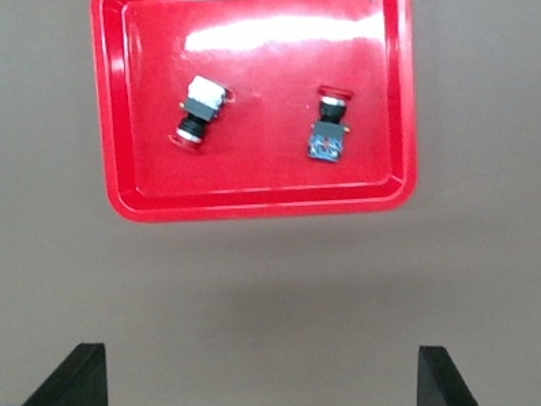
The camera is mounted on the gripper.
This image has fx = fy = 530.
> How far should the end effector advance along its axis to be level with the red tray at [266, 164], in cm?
42.2 cm
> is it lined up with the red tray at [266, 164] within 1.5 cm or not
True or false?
False
